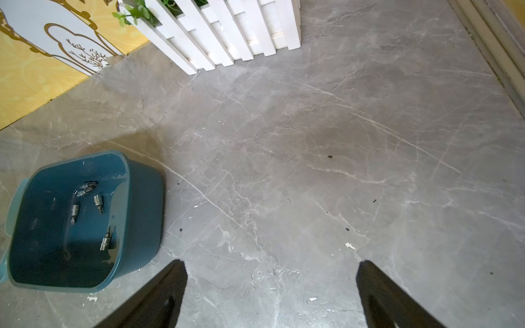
The white fence planter lies, in relation to the dark teal storage box at (57, 260), on the right side of it in the image.
Along the image's vertical axis, the dark teal storage box at (57, 260) is displaced from the white fence planter in this direction: down.
